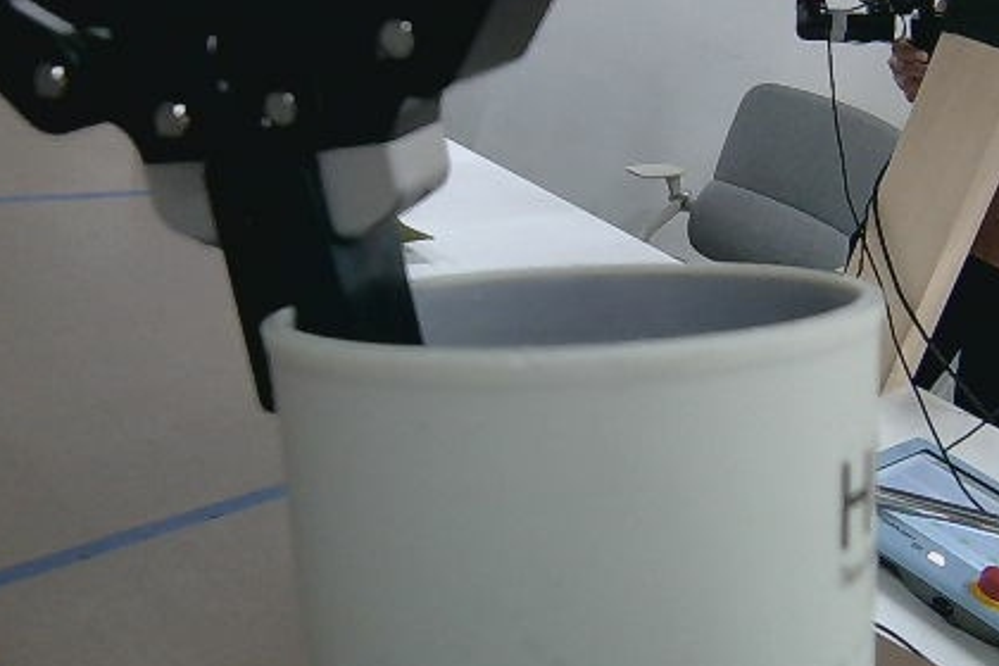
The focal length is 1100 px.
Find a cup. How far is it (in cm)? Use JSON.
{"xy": [588, 510], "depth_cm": 13.2}
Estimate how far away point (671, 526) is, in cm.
13.4
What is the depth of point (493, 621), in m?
0.137
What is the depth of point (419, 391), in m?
0.133
